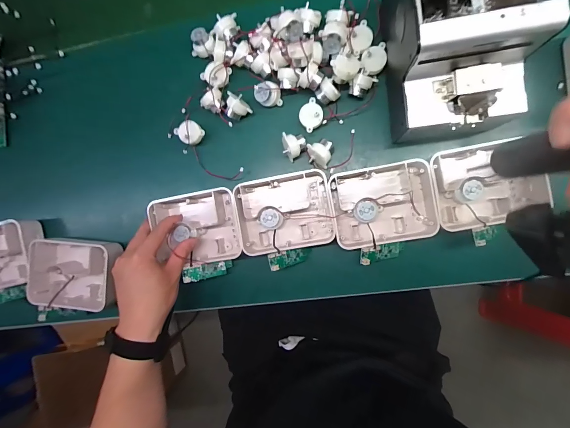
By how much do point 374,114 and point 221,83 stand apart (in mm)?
220

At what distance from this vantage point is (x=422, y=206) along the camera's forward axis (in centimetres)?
41.5

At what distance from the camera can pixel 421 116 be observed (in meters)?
0.34

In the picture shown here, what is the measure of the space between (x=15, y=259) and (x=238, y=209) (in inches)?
15.91

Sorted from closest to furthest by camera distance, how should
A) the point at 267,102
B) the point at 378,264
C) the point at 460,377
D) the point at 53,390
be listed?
the point at 267,102
the point at 378,264
the point at 53,390
the point at 460,377

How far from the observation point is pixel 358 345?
1.615ft

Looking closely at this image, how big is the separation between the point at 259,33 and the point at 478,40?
0.27m

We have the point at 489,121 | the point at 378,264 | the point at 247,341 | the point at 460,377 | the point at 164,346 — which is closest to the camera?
the point at 489,121

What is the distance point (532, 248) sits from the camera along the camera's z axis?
0.825 ft

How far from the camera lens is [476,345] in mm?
1088

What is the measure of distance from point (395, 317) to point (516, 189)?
0.25 meters

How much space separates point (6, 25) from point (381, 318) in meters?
0.73

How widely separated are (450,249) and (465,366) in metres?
0.92

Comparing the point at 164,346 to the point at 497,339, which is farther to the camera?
the point at 497,339

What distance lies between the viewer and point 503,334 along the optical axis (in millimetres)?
1016

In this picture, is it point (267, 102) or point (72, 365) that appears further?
point (72, 365)

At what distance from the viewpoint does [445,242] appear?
45.2 centimetres

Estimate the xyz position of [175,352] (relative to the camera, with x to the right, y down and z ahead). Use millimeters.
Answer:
(-405, 513, 1129)

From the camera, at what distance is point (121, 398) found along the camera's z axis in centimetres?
36.0

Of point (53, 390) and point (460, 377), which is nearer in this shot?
point (53, 390)

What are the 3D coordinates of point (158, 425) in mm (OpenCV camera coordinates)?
(-164, 273, 395)

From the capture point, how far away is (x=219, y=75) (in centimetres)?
43.1

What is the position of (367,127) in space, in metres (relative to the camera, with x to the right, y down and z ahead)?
(0.116, -0.121, 0.426)
